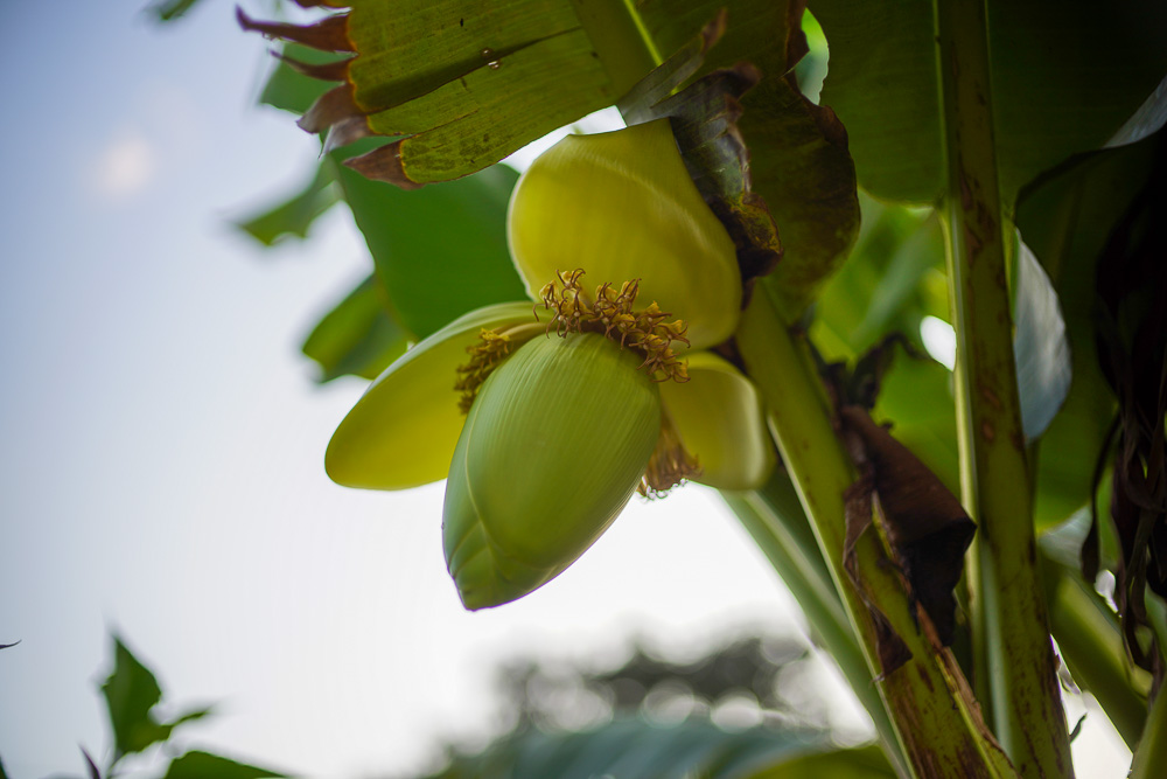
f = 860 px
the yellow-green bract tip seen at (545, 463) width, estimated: 8.6 centimetres
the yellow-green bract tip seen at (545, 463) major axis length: 14.5 centimetres
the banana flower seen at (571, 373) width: 24.5 centimetres
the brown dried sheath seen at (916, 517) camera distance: 48.3 centimetres
